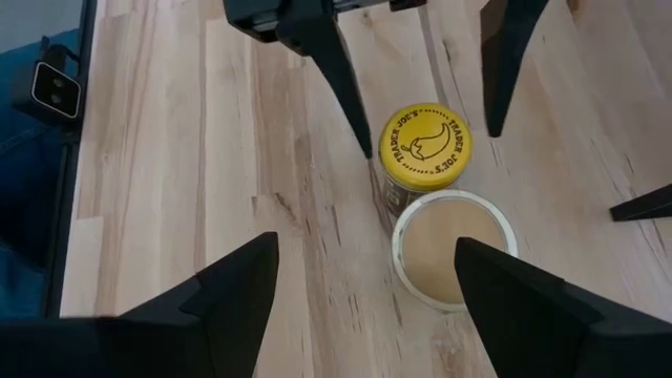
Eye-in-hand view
Query: If only the right half of the picture were kept, would the tan-lidded jar at pixel 452,214 be cropped out?
1: yes
2: no
Result: 2: no
Query: After mirroring the image top-to-bottom, which would appear higher, the tan-lidded jar at pixel 452,214 or the yellow jar at pixel 425,138?
1: the tan-lidded jar
2: the yellow jar
Result: 1: the tan-lidded jar
